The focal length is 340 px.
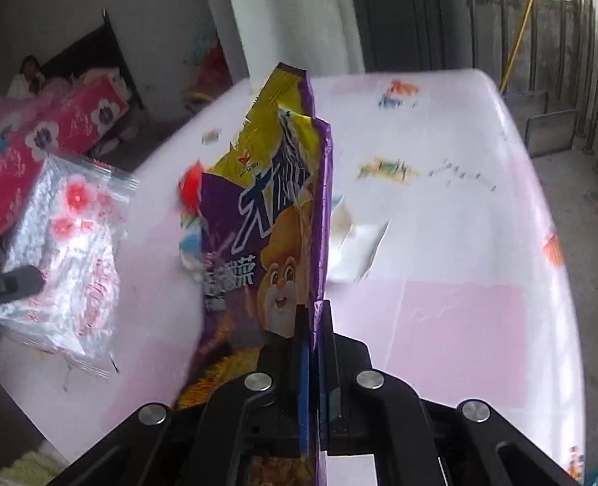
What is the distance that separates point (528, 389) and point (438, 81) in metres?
0.55

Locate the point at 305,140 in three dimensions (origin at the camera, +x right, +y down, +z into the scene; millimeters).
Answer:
(2, -38, 121)

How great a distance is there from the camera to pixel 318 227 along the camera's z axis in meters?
0.11

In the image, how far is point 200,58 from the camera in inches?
55.70

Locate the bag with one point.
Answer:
(70, 254)

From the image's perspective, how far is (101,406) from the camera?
0.22m

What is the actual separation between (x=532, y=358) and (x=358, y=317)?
0.12 metres

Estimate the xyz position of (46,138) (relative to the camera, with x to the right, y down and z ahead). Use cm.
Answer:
(-164.2, -65.2, 167.7)

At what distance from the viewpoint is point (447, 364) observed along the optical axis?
0.614 feet

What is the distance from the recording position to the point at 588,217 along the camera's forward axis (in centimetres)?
80.2

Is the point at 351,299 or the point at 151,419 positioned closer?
the point at 151,419

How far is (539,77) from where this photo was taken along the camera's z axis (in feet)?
4.03

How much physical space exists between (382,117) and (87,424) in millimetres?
506

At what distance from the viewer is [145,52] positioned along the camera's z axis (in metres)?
1.90

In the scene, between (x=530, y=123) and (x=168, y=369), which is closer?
(x=168, y=369)

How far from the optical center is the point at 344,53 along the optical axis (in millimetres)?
945

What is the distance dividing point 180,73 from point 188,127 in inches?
66.43

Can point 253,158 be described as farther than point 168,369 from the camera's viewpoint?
No

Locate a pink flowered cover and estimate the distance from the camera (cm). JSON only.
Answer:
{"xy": [37, 144], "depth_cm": 162.3}
